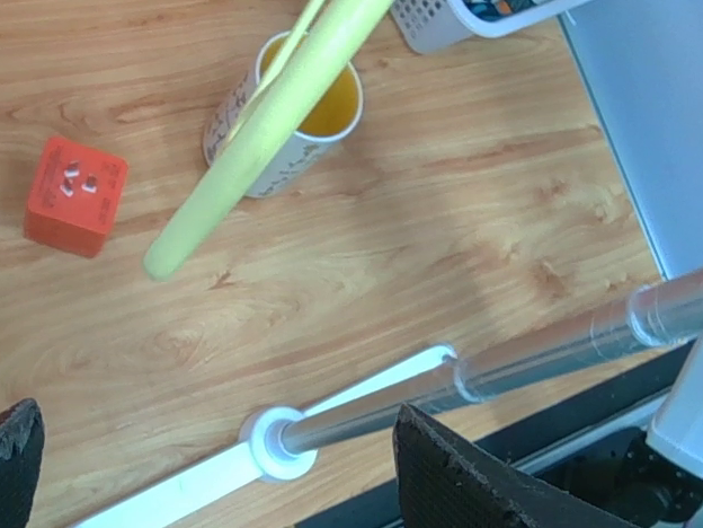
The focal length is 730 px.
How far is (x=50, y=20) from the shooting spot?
0.585 meters

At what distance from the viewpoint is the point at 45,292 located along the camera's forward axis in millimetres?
521

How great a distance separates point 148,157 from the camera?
0.597 m

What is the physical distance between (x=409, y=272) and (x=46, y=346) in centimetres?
33.9

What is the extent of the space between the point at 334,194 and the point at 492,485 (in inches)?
23.12

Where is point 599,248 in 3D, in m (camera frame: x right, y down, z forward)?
(0.259, -0.013, 0.841)

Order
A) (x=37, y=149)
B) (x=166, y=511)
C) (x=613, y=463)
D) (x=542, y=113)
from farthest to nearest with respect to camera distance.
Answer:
(x=542, y=113) → (x=613, y=463) → (x=37, y=149) → (x=166, y=511)

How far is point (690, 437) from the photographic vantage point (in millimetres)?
577

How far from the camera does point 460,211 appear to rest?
0.755m

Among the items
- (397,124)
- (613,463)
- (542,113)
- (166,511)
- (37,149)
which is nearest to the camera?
(166,511)

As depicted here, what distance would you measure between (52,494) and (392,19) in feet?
1.851

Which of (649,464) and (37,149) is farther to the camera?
(649,464)

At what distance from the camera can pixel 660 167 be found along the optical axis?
89.3 cm

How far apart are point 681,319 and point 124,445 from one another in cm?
39.1

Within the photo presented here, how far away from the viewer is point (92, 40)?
601mm

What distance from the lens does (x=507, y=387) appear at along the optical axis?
34.7 cm

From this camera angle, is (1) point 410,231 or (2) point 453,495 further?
(1) point 410,231

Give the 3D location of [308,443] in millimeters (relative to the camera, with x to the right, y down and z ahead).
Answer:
(-31, 125, 502)

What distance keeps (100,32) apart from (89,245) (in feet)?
0.668

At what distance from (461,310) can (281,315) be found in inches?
7.50

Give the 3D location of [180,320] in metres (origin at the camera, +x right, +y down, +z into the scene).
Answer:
(-0.137, 0.045, 0.570)

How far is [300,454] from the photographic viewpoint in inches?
21.02

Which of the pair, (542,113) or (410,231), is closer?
(410,231)
